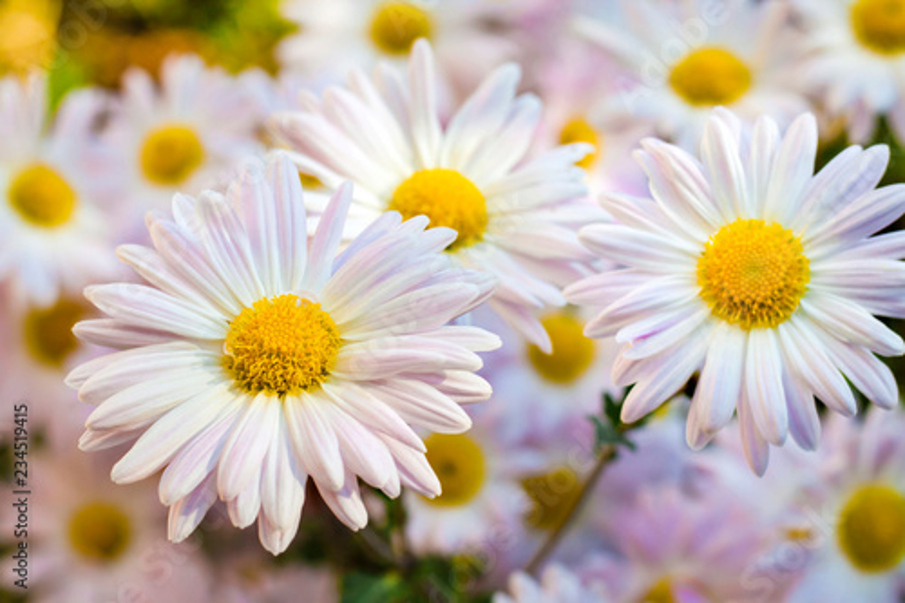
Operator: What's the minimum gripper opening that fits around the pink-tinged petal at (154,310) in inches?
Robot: 0.2
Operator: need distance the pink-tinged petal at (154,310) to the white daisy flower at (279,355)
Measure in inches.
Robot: 0.7
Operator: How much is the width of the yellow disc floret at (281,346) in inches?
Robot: 0.6
